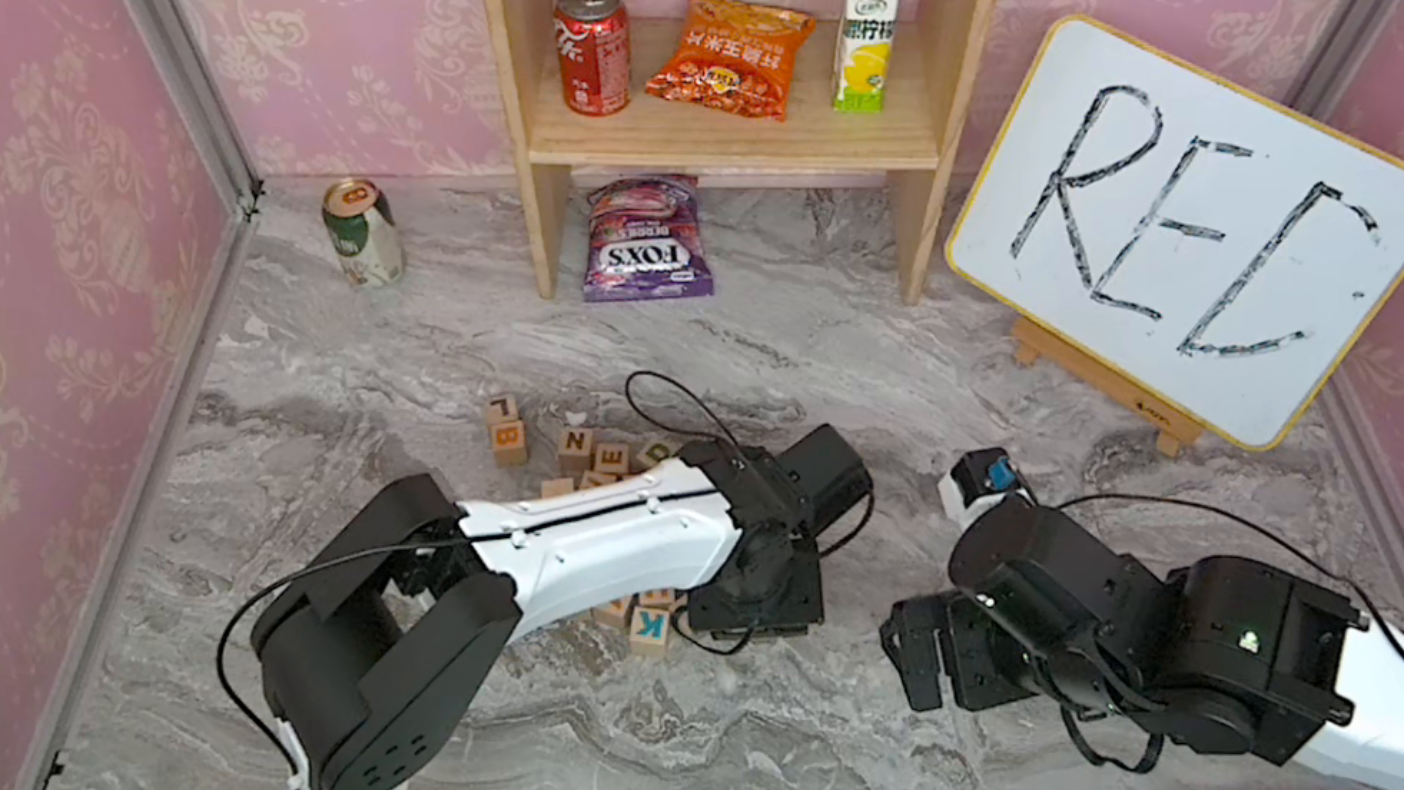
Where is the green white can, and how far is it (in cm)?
(362, 228), 106.0 cm
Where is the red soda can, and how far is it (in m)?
(593, 25), 0.908 m
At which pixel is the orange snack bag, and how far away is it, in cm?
(736, 55), 98.6 cm
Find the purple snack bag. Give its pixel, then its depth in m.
(646, 239), 1.127 m
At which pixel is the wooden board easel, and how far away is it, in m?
(1172, 428), 0.972 m
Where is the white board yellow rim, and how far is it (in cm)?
(1190, 254), 93.7 cm
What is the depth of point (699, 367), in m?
1.072
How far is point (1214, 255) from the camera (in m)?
0.923
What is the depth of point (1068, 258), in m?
1.006
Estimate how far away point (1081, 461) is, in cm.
100.4
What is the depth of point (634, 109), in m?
0.989
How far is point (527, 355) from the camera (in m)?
1.080
